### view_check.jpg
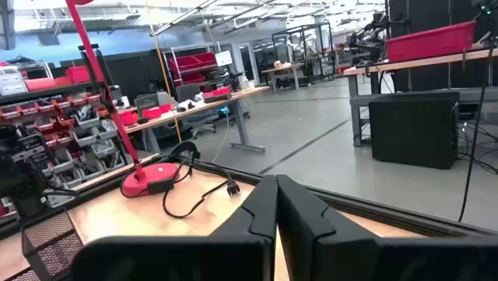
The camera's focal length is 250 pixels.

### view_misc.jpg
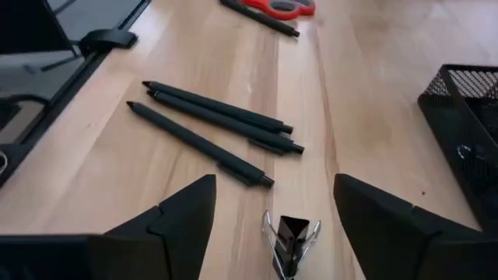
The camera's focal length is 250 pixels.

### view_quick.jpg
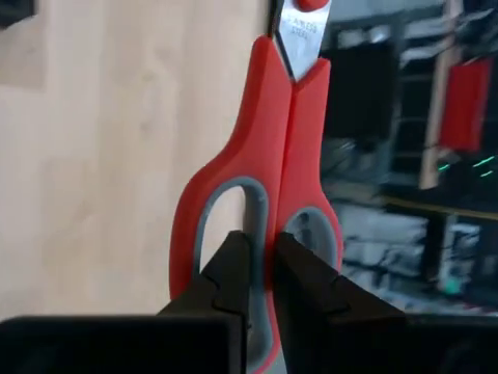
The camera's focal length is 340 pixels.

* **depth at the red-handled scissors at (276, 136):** 0.1 metres
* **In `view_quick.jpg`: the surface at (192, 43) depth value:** 0.4 metres
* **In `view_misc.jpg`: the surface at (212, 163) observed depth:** 0.2 metres
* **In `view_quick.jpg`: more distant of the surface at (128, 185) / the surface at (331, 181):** the surface at (331, 181)
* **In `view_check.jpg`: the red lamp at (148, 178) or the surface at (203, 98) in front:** the red lamp at (148, 178)
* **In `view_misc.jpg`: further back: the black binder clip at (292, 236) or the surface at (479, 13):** the surface at (479, 13)
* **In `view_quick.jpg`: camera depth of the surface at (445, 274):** 2.7 metres
